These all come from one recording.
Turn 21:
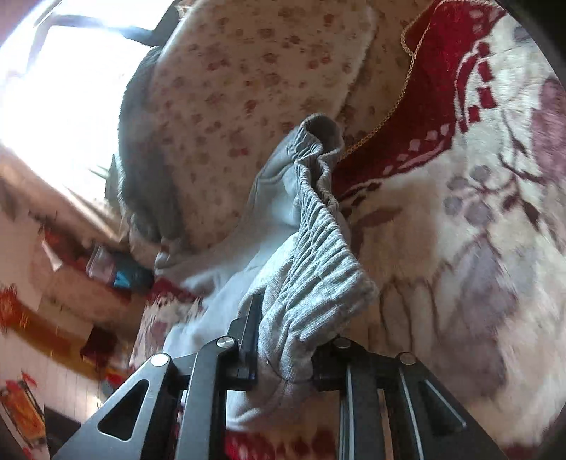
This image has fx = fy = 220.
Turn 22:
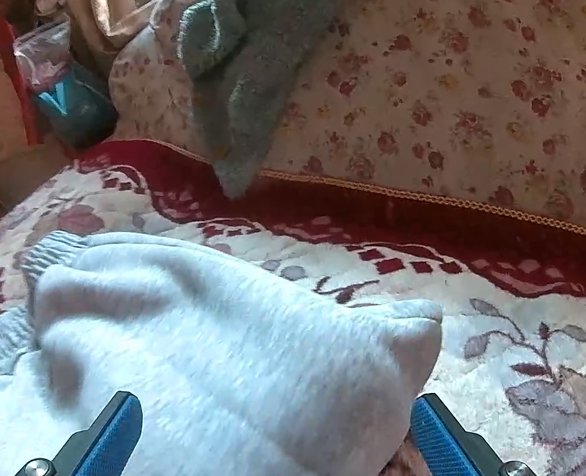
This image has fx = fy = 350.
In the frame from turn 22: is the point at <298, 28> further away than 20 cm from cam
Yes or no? yes
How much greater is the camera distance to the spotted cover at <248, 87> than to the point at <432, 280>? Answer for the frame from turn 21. approximately 21.7 cm
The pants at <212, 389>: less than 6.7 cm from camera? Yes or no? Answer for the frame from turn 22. no
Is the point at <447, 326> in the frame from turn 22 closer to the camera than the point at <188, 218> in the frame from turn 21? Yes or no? yes
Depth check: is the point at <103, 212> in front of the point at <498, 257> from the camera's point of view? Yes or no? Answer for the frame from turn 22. no
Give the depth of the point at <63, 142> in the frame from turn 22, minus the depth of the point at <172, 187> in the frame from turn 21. 38.4 cm
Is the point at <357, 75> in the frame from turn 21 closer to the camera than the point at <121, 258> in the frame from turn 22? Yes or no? no
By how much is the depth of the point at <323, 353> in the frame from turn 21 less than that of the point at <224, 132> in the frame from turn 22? 46.7 cm
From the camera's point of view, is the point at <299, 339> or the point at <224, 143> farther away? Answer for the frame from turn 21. the point at <224, 143>
